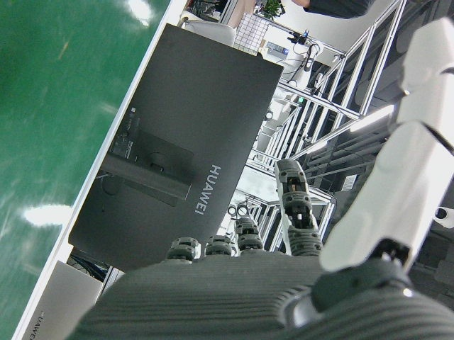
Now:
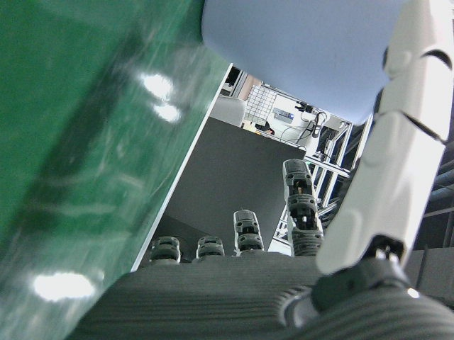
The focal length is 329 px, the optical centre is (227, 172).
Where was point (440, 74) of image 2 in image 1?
out of view
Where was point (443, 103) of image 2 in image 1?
out of view
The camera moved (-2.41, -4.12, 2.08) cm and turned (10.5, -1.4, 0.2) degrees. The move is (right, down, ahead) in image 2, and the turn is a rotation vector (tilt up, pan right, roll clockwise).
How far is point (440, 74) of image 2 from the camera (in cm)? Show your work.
In image 1: out of view, so can't triangulate
Estimated depth ≈ 7.2 cm
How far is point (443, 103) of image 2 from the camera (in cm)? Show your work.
In image 1: out of view, so can't triangulate
Estimated depth ≈ 7.2 cm
